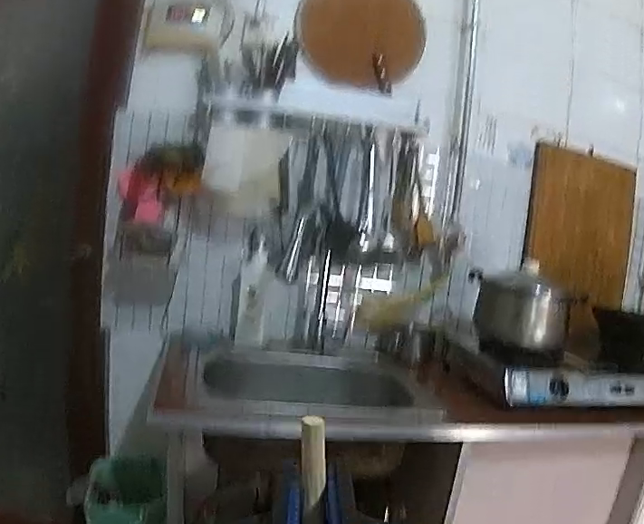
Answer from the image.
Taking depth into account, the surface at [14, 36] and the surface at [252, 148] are 0.8 m apart.
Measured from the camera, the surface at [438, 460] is 1.1 m away.
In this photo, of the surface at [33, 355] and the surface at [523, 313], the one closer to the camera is the surface at [523, 313].
